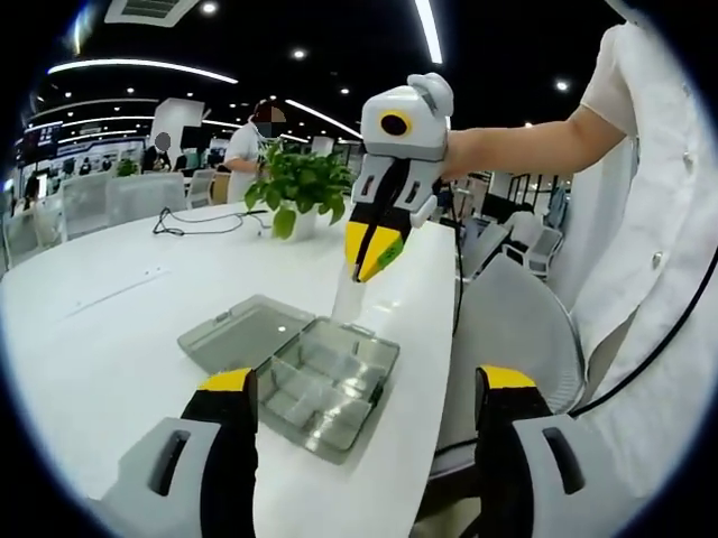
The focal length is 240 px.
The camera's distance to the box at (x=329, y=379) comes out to 26 cm.
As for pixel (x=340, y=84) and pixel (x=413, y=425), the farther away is pixel (x=340, y=84).
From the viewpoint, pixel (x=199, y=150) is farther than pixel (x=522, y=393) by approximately 265 cm.
